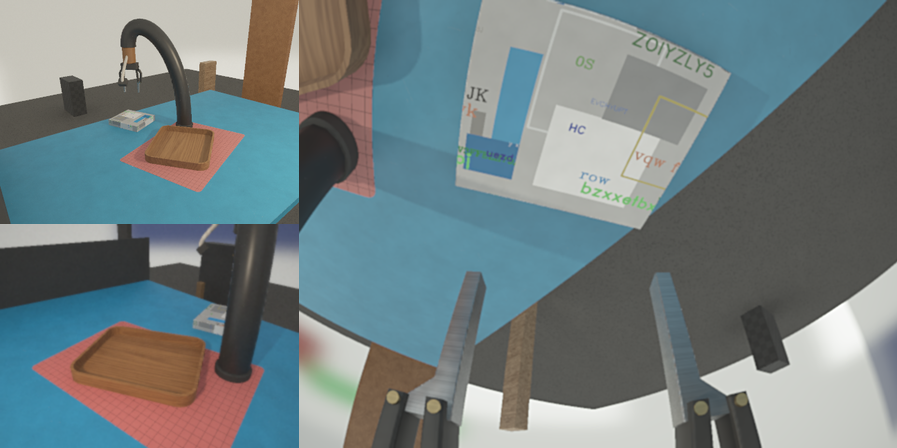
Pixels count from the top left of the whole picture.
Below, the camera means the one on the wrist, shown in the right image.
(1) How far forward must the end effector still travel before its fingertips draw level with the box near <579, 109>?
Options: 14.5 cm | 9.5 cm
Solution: 14.5 cm
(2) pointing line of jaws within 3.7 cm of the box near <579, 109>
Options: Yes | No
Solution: Yes
